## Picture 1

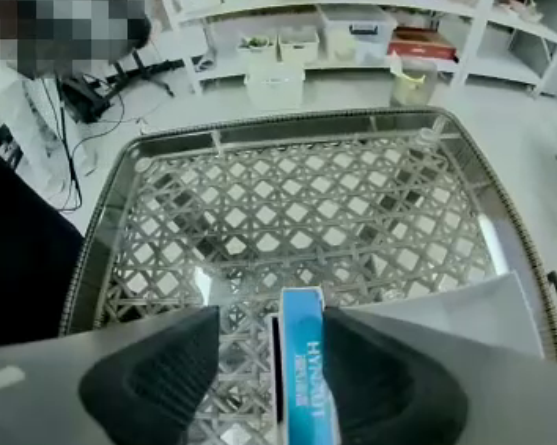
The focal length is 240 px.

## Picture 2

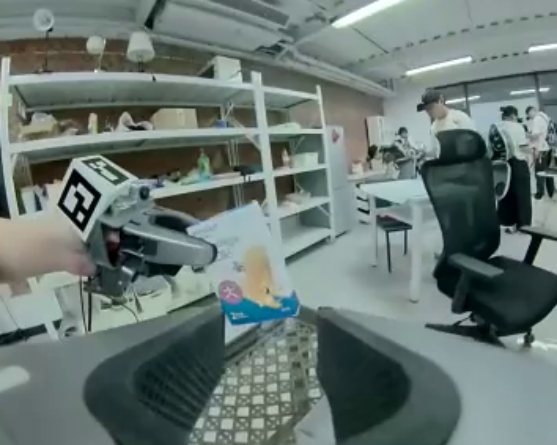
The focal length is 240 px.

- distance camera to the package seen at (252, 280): 10.3 inches
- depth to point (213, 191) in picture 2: 98.2 inches
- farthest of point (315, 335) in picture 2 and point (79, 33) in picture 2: point (79, 33) in picture 2
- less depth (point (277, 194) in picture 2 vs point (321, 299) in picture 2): point (321, 299) in picture 2
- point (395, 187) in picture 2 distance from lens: 74.4 inches
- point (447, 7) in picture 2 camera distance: 74.7 inches
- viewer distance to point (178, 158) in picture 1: 14.8 inches
